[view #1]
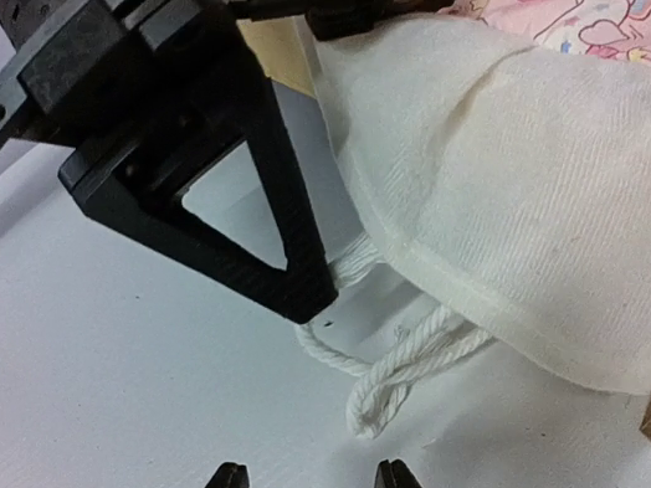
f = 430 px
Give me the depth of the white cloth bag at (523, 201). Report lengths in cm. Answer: 8.9 centimetres.
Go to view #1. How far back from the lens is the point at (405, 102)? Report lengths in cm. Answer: 10.9 centimetres.
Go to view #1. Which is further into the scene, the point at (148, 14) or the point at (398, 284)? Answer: The point at (398, 284).
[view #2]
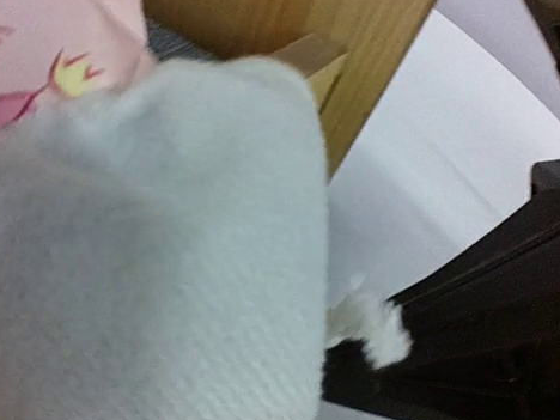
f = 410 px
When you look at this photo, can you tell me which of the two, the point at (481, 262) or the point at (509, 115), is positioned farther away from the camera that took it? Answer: The point at (509, 115).
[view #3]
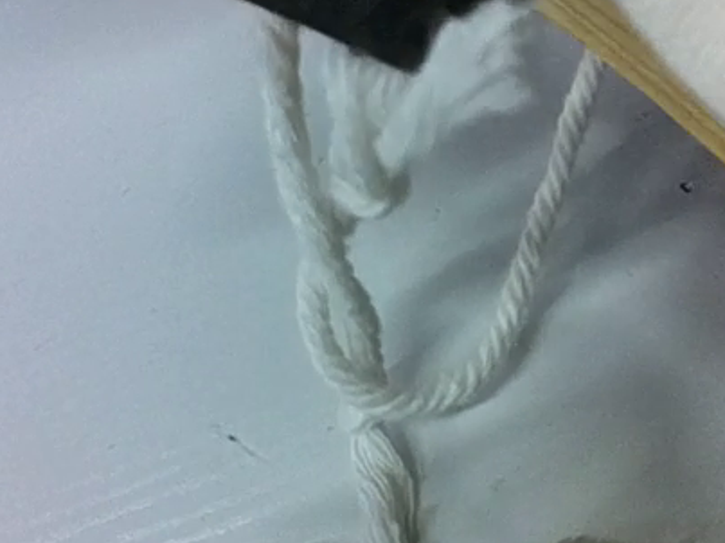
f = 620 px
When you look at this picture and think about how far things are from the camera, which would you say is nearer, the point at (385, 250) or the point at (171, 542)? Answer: The point at (171, 542).
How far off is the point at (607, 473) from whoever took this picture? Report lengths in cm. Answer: 10.3 centimetres.
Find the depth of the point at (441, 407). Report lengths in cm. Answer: 11.5 centimetres.
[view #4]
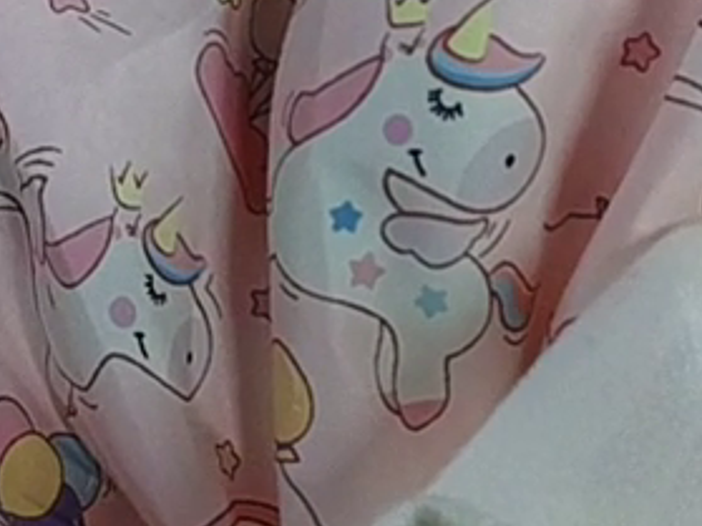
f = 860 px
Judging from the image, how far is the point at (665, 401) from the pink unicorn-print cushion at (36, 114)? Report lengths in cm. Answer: 10.3 centimetres.
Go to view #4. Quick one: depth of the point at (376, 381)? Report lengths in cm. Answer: 12.4 centimetres.
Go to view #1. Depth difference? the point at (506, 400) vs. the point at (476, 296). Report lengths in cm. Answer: 3.9 centimetres.
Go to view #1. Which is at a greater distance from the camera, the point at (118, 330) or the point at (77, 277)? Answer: The point at (77, 277).
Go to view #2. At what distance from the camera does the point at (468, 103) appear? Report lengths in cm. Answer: 32.2 centimetres.
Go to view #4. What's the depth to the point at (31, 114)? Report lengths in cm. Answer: 13.1 centimetres.
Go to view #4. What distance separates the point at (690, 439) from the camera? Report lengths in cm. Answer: 9.0 centimetres.
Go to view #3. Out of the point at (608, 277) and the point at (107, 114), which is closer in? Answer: The point at (608, 277).
